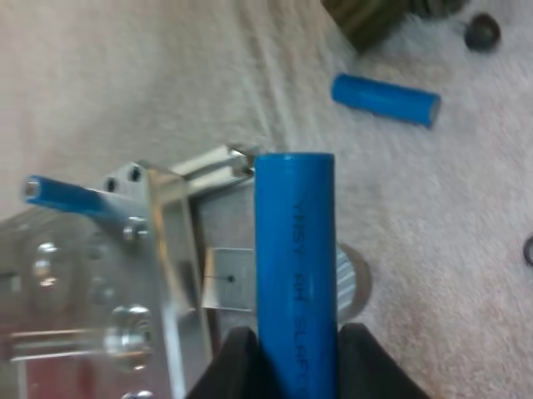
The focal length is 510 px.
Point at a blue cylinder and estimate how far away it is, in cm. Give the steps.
Location: (295, 183)
Edges: (257, 277), (335, 275)
Span in pixels = sqrt((335 - 257)**2 + (277 - 275)**2) = 78 px
Real span ~ 1.5 cm
Distance from the camera = focal length * real span / span in pixels = 510 * 1.5 / 78 = 9.8 cm
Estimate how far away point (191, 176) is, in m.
0.36
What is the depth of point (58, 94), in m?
0.47
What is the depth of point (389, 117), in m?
0.31
